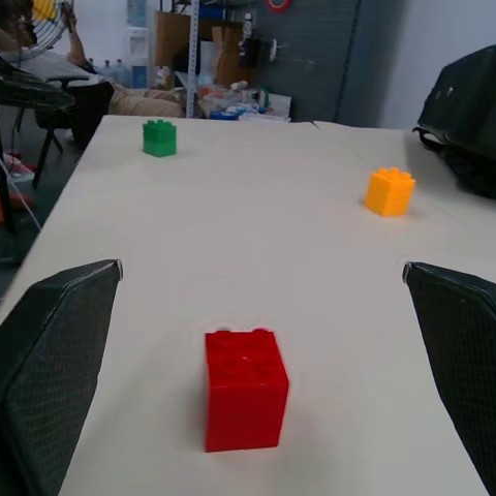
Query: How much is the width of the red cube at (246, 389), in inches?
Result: About 1.3 in.
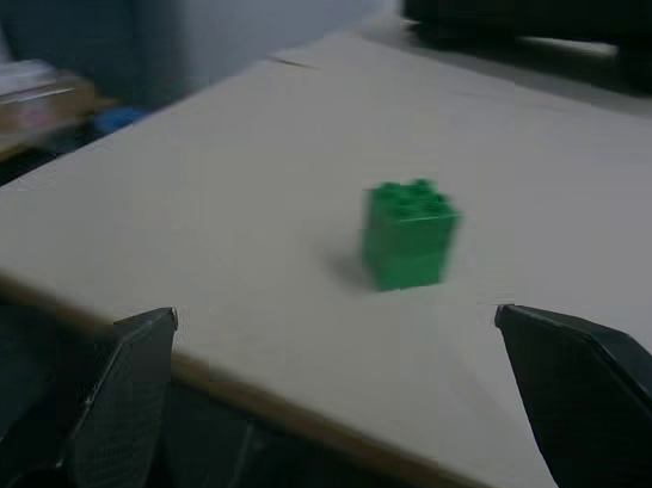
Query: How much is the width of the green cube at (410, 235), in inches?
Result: About 1.7 in.
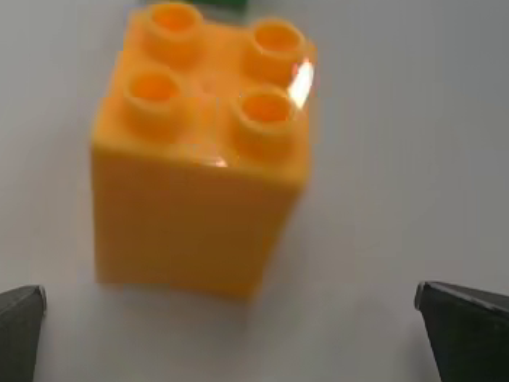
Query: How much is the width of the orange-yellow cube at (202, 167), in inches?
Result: About 1.2 in.
